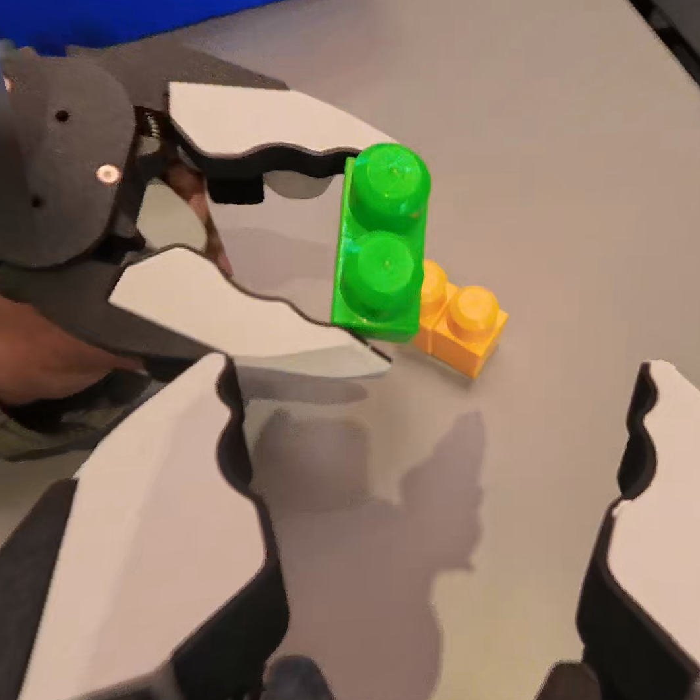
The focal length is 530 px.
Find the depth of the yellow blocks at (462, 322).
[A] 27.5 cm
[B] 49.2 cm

[A] 27.5 cm

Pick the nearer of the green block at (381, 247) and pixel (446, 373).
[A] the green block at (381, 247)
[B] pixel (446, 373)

[A] the green block at (381, 247)

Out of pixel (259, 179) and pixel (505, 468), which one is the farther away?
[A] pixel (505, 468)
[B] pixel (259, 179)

[A] pixel (505, 468)

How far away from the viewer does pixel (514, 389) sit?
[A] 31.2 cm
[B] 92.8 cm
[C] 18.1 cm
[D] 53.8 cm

[A] 31.2 cm

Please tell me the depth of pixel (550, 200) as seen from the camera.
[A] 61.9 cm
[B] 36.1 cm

[B] 36.1 cm

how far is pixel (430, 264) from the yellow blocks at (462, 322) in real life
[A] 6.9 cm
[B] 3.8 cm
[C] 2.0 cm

[B] 3.8 cm

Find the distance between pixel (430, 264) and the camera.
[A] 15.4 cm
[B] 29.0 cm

[B] 29.0 cm

